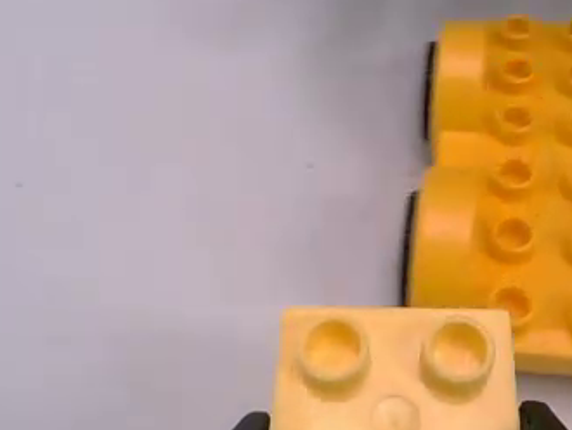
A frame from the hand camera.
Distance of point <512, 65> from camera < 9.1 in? Yes
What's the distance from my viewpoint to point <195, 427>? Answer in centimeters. 14.8 cm
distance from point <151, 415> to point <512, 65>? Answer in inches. 4.6 in
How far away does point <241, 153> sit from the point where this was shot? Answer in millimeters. 190 mm
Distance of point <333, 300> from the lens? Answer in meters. 0.159 m
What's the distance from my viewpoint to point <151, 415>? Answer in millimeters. 151 mm
